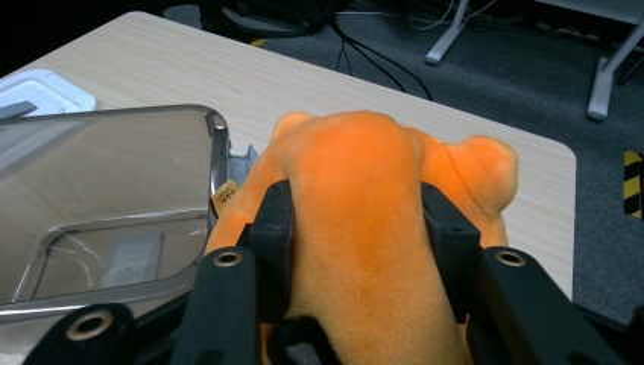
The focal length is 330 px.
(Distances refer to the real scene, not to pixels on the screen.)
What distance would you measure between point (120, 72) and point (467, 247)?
0.60 m

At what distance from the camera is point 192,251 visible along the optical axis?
1.102 ft

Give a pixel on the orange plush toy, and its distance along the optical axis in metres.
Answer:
(380,198), 0.082 metres

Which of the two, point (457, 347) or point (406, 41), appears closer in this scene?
point (457, 347)

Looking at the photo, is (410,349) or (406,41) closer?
(410,349)

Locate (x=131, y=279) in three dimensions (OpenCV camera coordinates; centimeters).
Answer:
(-18.4, 9.4, 31.7)

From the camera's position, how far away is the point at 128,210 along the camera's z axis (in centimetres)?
36.0

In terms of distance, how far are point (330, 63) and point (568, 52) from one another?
1.26 m

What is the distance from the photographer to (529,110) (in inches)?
56.18

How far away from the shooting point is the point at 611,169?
3.978ft

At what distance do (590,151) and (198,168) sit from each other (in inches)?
59.26

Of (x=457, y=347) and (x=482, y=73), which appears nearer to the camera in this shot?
(x=457, y=347)

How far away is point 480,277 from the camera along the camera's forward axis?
2.75 inches

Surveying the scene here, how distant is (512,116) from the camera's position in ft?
4.61

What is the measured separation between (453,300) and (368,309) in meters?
0.02

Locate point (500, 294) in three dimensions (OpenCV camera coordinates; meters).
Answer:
(0.033, 0.021, 0.060)

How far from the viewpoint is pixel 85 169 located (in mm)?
315

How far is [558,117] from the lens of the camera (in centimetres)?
139.8
